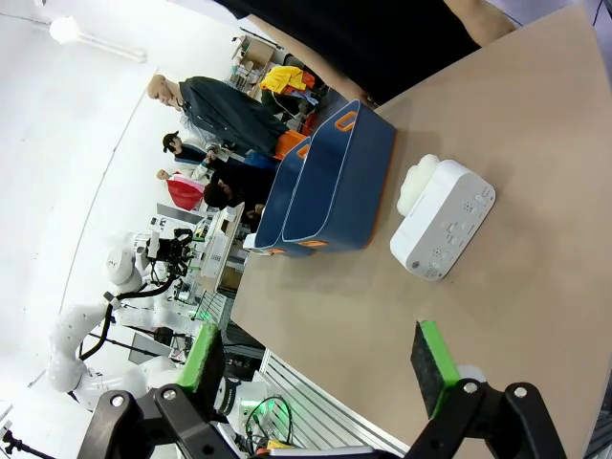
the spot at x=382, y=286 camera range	0.52 m.
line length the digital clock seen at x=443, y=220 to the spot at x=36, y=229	4.98 m.
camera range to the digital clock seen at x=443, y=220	0.36 m.
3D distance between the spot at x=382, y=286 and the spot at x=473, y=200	0.21 m.
